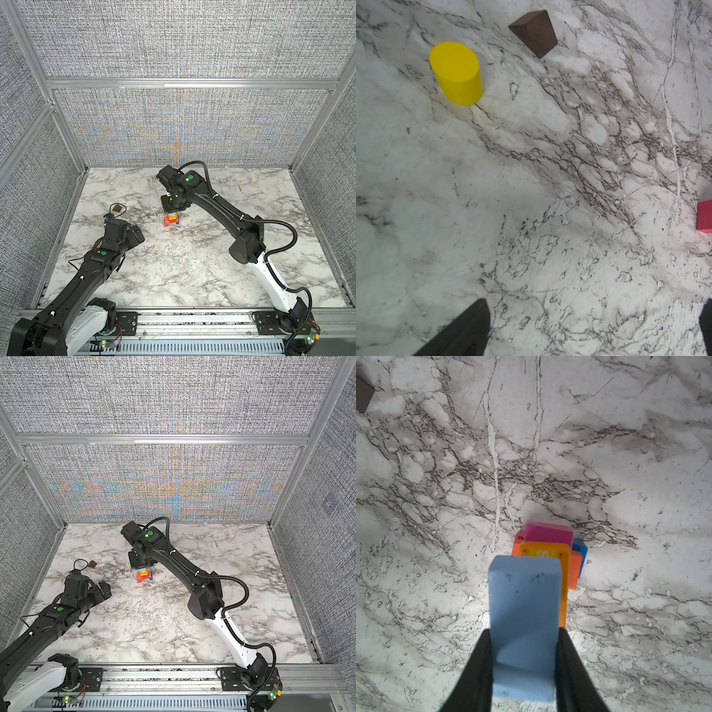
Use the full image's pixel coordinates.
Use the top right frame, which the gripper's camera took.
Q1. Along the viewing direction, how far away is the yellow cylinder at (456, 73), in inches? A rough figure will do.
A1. About 7 inches.

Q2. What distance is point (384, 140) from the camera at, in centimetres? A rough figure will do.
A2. About 19 centimetres.

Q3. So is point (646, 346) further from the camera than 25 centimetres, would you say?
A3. No.

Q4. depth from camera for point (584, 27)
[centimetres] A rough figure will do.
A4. About 24 centimetres.

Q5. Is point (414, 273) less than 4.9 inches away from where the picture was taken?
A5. No.

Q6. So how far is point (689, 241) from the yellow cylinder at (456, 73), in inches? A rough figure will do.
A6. About 10 inches.

